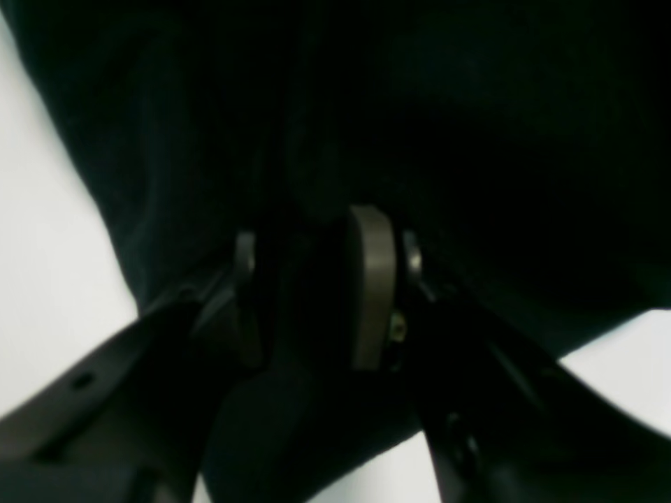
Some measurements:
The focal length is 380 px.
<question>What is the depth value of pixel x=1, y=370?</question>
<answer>Roughly 13.1 cm from the viewpoint.</answer>
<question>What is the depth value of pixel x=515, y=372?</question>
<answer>Roughly 6.1 cm from the viewpoint.</answer>
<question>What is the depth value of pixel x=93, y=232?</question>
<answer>Roughly 12.8 cm from the viewpoint.</answer>
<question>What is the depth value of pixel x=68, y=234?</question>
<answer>Roughly 12.9 cm from the viewpoint.</answer>
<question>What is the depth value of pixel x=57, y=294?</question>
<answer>Roughly 13.0 cm from the viewpoint.</answer>
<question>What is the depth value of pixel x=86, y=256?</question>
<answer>Roughly 12.9 cm from the viewpoint.</answer>
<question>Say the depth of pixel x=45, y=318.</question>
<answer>13.0 cm, roughly.</answer>
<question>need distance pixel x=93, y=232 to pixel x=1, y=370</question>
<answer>About 6.2 cm, straight-line.</answer>
